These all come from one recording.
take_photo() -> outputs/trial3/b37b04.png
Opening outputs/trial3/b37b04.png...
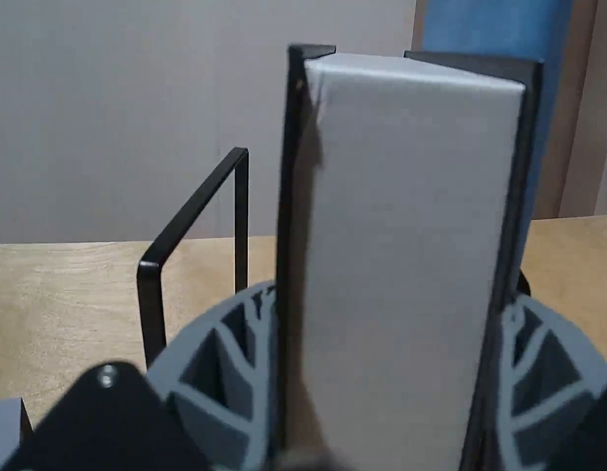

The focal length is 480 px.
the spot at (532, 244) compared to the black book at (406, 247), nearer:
black book at (406, 247)
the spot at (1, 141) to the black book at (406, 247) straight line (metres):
1.520
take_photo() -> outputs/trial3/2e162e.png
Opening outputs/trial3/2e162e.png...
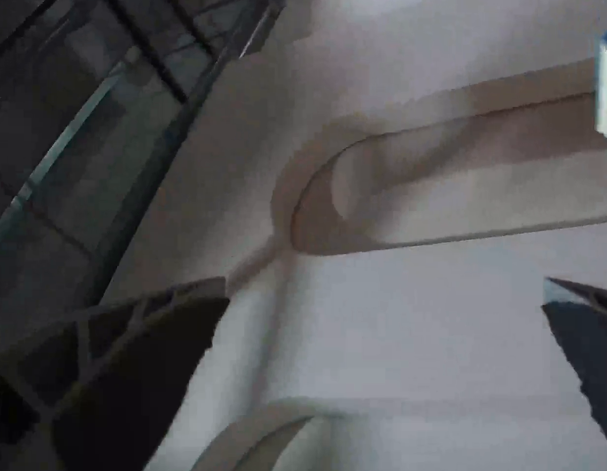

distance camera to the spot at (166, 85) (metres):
2.596
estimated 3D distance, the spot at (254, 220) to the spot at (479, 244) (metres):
0.996
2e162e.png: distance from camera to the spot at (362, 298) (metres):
1.598
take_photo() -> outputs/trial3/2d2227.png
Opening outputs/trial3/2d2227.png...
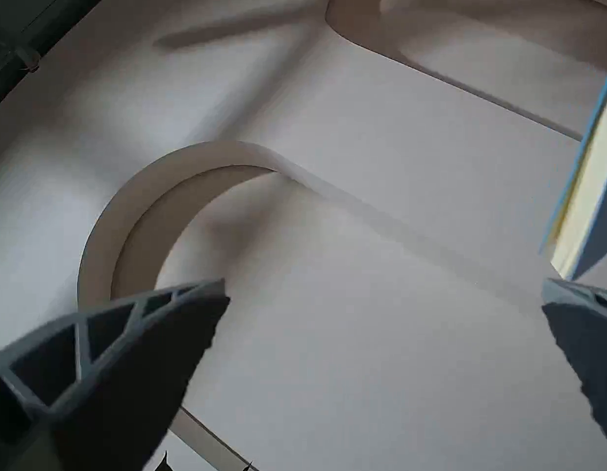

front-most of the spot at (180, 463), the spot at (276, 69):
spot at (180, 463)
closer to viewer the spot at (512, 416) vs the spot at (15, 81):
spot at (512, 416)
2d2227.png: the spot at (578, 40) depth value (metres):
1.603
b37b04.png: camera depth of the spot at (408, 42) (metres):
1.192
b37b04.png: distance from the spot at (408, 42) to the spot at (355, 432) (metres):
1.248
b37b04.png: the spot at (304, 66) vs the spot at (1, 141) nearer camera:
spot at (304, 66)
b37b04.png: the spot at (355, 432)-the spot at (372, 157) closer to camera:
spot at (372, 157)
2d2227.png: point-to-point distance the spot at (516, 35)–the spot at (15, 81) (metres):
2.042
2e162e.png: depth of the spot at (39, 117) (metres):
3.832
